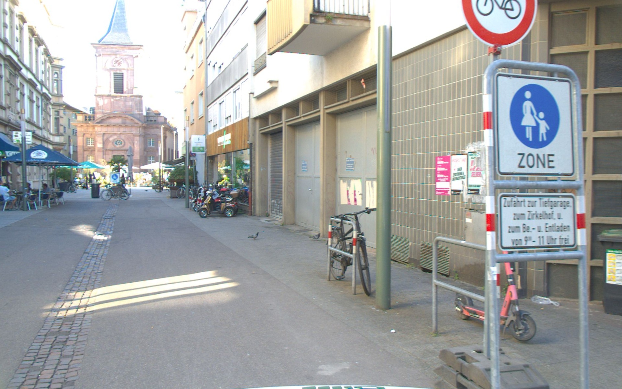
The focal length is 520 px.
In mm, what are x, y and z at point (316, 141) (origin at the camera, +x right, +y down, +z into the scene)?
(21, -1406, 15411)

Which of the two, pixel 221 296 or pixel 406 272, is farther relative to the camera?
pixel 406 272

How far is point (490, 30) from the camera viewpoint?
3.47 meters

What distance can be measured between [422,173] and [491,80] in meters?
2.19

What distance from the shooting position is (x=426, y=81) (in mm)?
8794

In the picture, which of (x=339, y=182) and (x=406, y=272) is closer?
(x=406, y=272)

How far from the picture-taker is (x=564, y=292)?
6.67 m

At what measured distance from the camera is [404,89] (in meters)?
9.59

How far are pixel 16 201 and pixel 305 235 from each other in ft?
55.8

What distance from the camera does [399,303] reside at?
660 centimetres

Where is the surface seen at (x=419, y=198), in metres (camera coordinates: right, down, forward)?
(1.79, 0.12, 9.06)

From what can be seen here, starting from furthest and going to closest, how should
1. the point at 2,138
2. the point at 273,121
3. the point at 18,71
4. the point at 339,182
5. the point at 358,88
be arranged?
the point at 18,71 → the point at 2,138 → the point at 273,121 → the point at 339,182 → the point at 358,88

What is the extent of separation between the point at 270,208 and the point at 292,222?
356 centimetres

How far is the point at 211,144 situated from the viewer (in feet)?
100

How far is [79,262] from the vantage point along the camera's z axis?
1011 centimetres

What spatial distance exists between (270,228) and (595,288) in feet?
36.1

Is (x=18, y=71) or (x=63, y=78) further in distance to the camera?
(x=63, y=78)

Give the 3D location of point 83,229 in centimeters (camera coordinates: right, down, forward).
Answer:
(-753, 116, 1691)

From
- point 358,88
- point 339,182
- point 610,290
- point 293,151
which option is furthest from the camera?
point 293,151

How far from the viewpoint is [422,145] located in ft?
29.6

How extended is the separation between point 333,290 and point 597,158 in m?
3.75

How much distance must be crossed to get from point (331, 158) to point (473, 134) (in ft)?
20.7

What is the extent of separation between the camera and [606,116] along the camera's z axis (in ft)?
20.9
